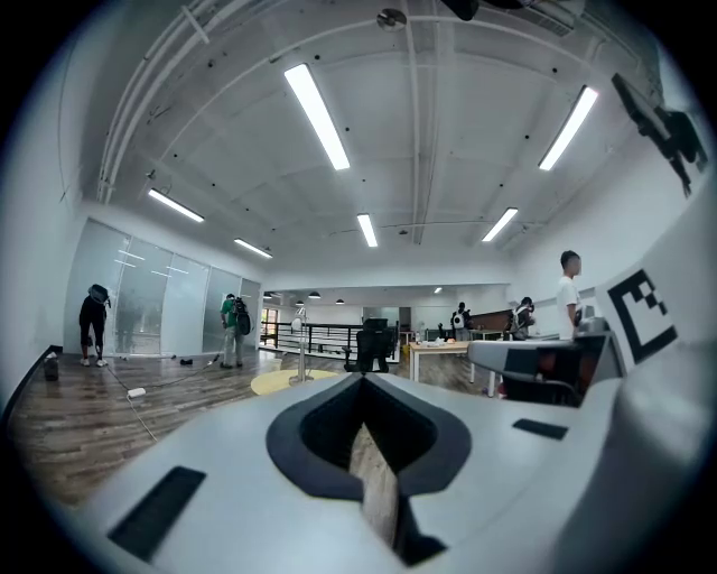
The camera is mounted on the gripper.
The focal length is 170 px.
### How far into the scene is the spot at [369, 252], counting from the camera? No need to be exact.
About 5.17 meters

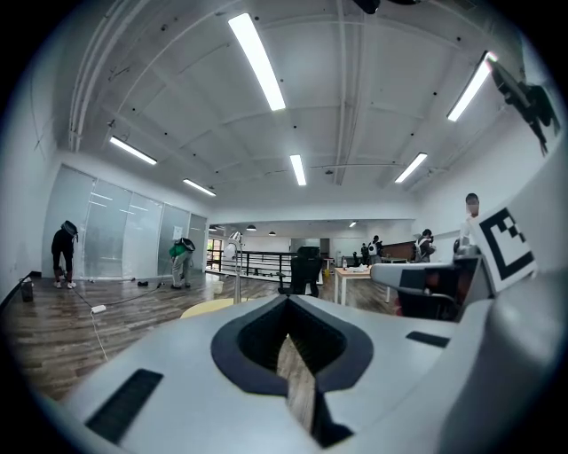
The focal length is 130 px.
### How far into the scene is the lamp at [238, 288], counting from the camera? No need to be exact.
About 0.64 meters

